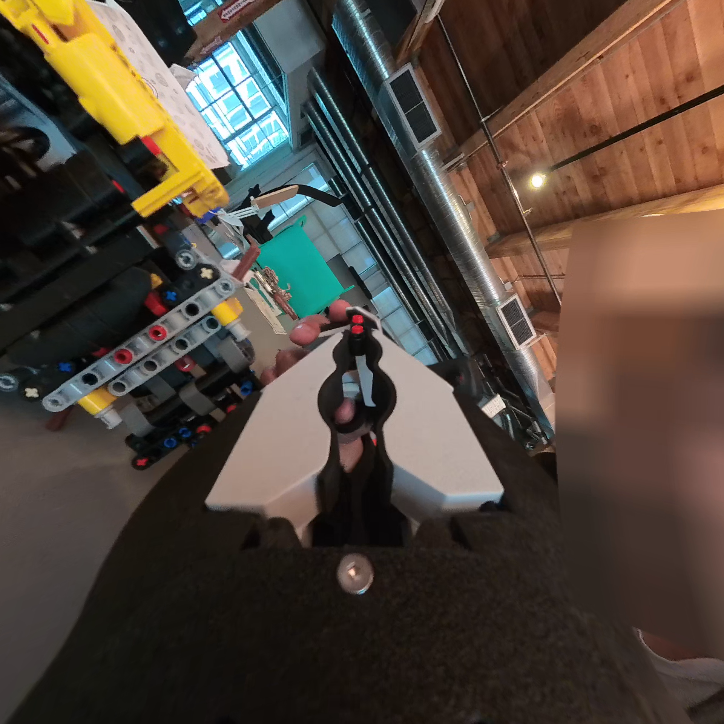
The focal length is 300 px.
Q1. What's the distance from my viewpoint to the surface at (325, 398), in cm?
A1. ~9.6 cm.

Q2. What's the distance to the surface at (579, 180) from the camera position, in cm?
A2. ~287.0 cm.

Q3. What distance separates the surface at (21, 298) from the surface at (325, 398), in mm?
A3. ~102 mm.

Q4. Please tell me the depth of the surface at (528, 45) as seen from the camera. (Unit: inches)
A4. ~98.0 in.

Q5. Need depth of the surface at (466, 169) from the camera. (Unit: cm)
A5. ~398.4 cm.

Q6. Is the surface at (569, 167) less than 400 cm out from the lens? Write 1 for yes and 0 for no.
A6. 1

